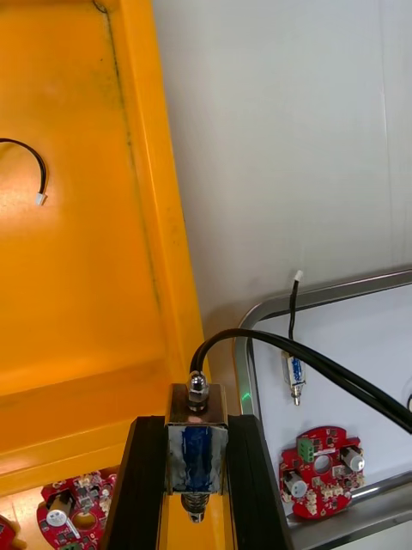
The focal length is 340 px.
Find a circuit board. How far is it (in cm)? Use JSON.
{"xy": [319, 474], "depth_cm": 32.7}
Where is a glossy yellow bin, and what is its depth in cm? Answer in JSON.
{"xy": [98, 304], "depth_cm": 26.4}
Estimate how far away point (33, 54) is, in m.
0.228
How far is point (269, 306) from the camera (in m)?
0.267
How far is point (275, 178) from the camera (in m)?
0.281
